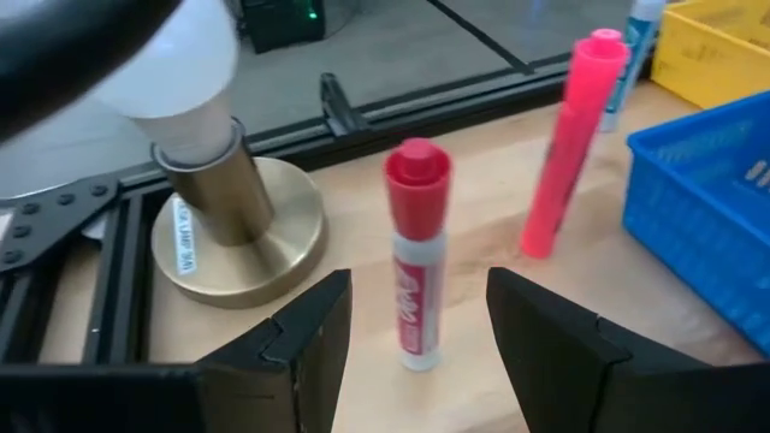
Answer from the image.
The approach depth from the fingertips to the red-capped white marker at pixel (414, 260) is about 1.0 centimeters.
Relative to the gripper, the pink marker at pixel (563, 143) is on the right.
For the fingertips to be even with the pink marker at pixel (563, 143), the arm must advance 6.9 centimeters.
